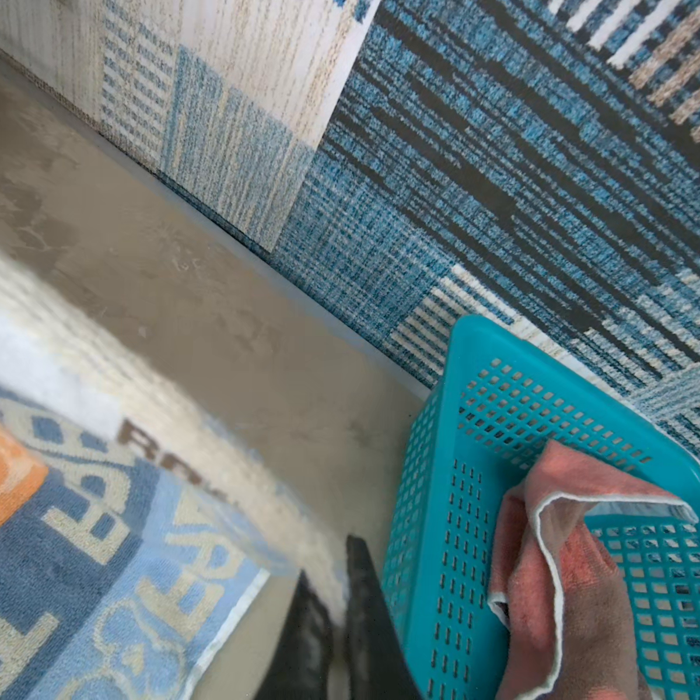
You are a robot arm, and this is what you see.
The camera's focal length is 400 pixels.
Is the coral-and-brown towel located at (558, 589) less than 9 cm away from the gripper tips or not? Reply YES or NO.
NO
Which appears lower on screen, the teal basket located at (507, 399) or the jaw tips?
The jaw tips
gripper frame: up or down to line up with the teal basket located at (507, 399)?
Down
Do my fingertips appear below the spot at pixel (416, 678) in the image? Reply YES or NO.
NO
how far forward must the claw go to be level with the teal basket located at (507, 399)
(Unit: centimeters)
Roughly 20.8 cm
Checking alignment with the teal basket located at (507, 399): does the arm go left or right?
Right
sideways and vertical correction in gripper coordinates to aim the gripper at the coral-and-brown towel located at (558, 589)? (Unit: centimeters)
14.2 cm to the right, 15.3 cm down
